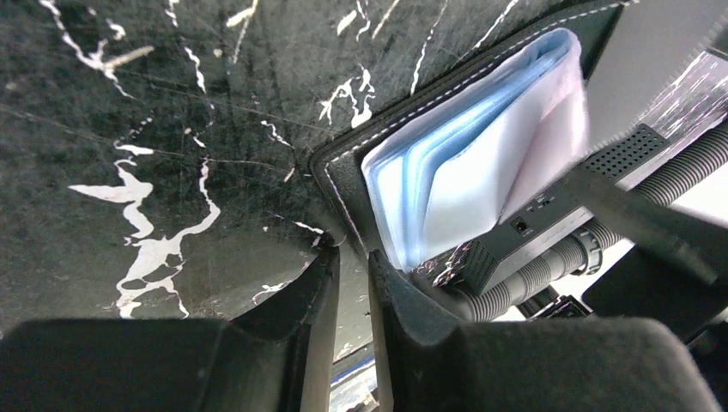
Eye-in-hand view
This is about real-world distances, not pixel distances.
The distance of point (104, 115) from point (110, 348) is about 45 mm.
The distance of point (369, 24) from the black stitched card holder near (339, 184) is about 47 mm.
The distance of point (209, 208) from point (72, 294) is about 38 mm.
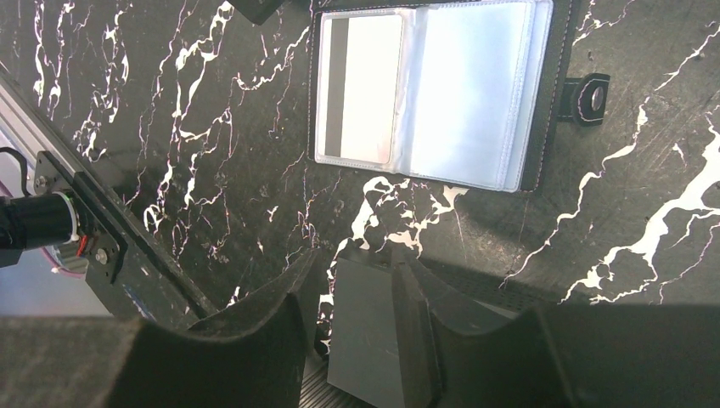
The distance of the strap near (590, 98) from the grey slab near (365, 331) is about 186 mm.
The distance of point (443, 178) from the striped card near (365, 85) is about 75 mm.
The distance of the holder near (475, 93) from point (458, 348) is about 165 mm.
